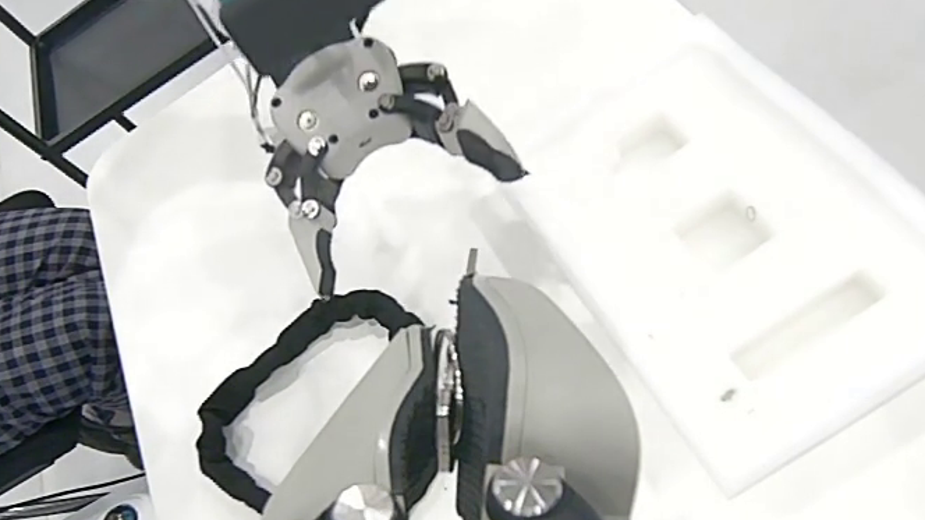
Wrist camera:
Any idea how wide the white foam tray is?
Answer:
20.6 cm
